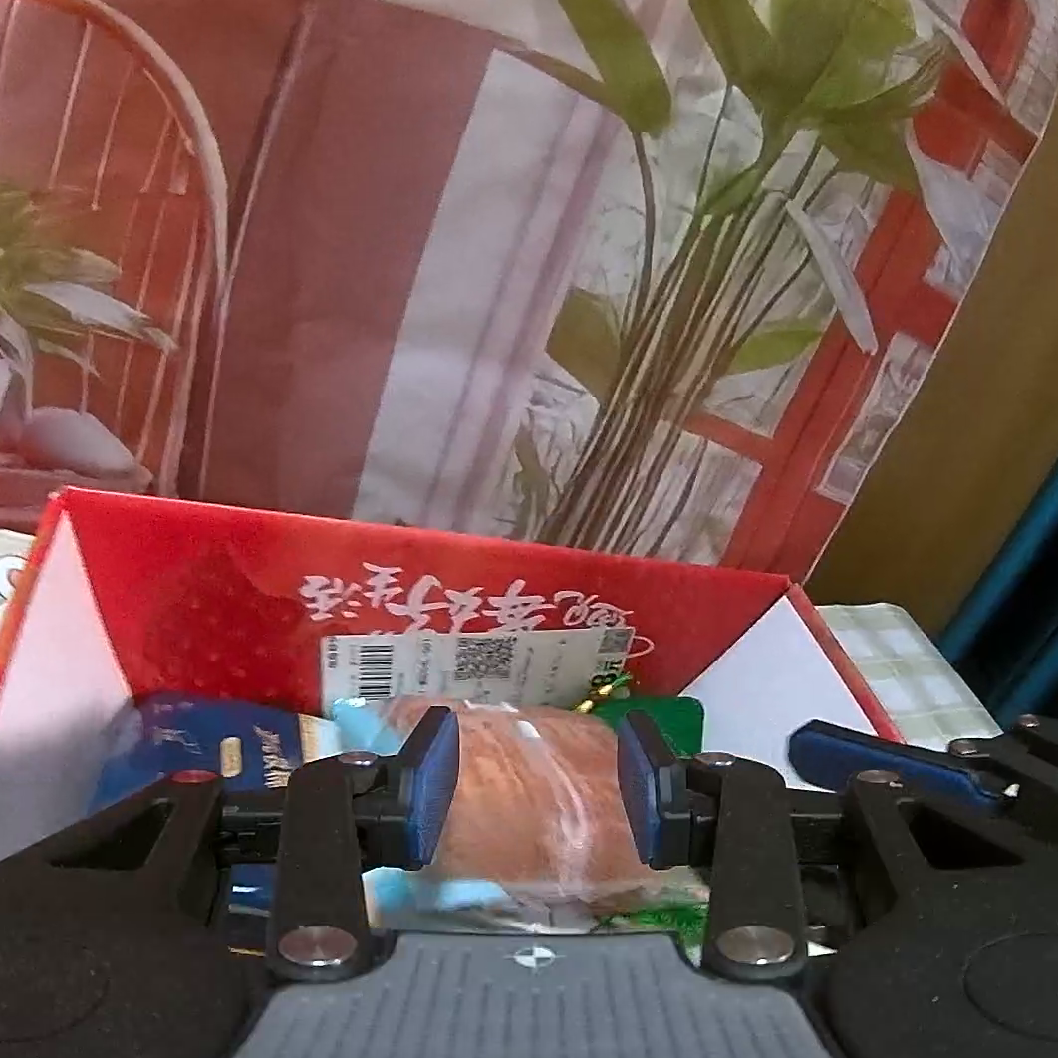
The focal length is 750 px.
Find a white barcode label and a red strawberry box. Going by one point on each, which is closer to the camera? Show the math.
White barcode label: pixel (547, 665), depth ≈ 32.3 cm
Red strawberry box: pixel (137, 593), depth ≈ 24.6 cm
Comparison: 24.6 < 32.3
Closer: red strawberry box
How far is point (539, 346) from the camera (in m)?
0.473
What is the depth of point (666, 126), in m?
0.394
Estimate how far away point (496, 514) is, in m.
0.547
